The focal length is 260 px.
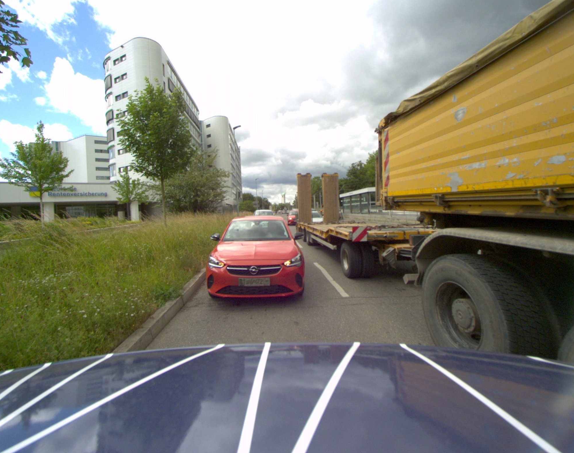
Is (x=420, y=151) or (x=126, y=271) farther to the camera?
(x=126, y=271)

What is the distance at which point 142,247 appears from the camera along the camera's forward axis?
633 cm

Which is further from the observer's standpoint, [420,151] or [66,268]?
[66,268]

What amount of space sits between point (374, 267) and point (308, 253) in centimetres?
429

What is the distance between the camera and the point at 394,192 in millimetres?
3268

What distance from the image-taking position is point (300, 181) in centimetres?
1433

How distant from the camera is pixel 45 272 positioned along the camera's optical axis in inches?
190

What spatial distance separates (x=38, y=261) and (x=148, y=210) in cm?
4196

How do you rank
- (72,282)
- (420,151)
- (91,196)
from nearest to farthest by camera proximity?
(420,151)
(72,282)
(91,196)

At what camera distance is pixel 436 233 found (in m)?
2.99

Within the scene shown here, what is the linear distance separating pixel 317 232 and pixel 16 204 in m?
43.8

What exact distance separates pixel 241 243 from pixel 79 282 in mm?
3209

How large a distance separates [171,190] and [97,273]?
46.8 feet

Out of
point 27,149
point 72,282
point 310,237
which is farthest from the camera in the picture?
point 27,149

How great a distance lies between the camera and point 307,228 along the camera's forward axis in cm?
1088

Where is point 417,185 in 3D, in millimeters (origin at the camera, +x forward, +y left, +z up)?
(2756, -1317, 420)

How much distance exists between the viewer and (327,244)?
732cm

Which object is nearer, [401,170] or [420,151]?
[420,151]

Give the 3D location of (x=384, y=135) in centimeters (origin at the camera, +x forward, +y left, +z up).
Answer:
(347, -126, 119)

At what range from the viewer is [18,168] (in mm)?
14141

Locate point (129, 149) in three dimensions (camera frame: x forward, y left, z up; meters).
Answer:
(10.34, 6.55, 3.20)

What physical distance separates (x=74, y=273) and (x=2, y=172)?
48.9ft

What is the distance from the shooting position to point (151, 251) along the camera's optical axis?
6645mm
